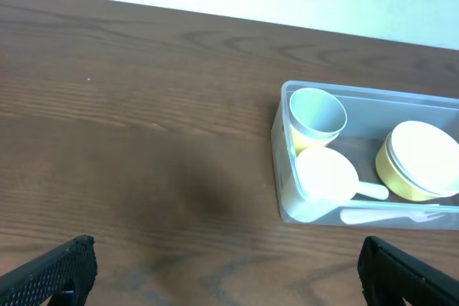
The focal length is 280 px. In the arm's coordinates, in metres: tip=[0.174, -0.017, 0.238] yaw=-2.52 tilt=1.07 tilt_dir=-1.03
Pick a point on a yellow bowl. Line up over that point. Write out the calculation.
Yellow bowl: pixel (396, 182)
Where the gripper would land: below the image
Offset right in the image ≈ 0.281 m
Offset up in the image ≈ 0.165 m
Image right, in the arm's axes = (cos(yaw), sin(yaw)) = (cos(-2.52), sin(-2.52)) = (-0.813, -0.582)
Image up, in the arm's axes = (-sin(yaw), cos(yaw)) = (0.582, -0.813)
Move = offset right × image right + offset up × image up = 0.281 × (-0.813, -0.582) + 0.165 × (0.582, -0.813) = (-0.132, -0.298) m
Target = tip + move = (0.174, -0.017) + (-0.132, -0.298) = (0.042, -0.315) m
Distance to move = √((-0.132)² + (-0.298)²) = 0.326 m
Lined up already (within 0.02 m)? 0.326 ≥ 0.02, so no
